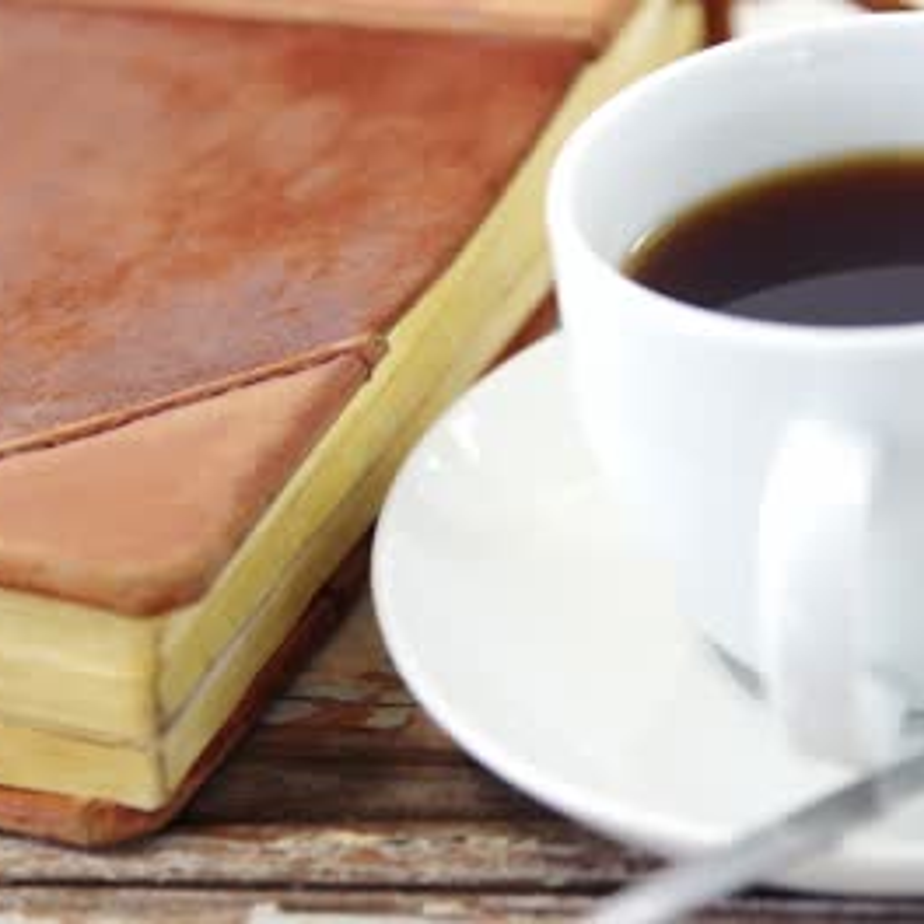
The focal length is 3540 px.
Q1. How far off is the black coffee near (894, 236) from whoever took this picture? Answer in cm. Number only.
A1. 47.4

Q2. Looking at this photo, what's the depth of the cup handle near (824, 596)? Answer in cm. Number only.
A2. 40.9

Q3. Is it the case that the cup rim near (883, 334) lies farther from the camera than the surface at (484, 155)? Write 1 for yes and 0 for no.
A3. 0

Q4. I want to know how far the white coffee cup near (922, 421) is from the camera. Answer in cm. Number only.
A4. 41.4

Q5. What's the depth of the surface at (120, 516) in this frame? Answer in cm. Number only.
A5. 45.1

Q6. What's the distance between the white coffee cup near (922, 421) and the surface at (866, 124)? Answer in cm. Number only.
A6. 8.2

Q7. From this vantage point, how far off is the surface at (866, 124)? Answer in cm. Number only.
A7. 48.5

